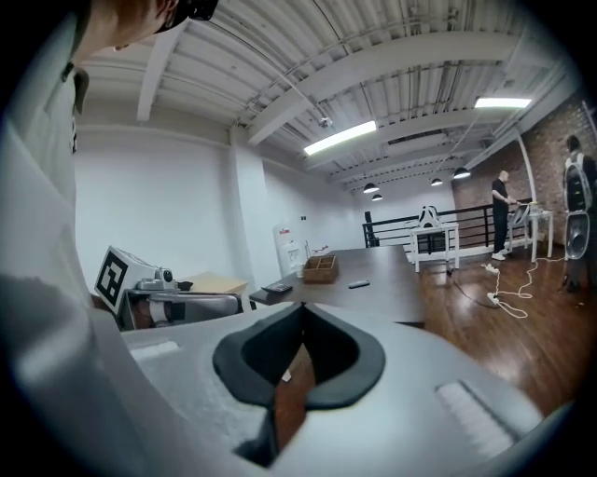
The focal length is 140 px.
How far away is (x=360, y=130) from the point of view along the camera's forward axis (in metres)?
1.622

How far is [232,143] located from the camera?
1786 mm

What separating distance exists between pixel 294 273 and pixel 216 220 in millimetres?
1386

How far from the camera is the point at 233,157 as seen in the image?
179.8 cm

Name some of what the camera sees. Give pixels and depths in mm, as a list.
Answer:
- knife [359, 284]: 599 mm

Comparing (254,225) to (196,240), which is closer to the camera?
(196,240)

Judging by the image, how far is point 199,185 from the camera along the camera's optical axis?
1.539m

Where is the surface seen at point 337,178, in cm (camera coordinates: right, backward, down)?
(121.7, -459.4, -195.0)

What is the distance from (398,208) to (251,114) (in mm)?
5249

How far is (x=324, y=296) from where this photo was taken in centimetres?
56.9

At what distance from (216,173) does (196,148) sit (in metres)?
0.471

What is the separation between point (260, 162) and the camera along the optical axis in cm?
212.1

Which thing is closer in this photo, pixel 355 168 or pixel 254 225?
pixel 254 225

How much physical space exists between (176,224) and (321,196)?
3523 millimetres

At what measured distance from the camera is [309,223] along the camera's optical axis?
341.3 cm

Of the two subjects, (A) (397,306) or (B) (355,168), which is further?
(B) (355,168)

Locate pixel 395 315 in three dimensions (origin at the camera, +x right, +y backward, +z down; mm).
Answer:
(282, -342, 243)

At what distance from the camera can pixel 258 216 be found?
2009mm
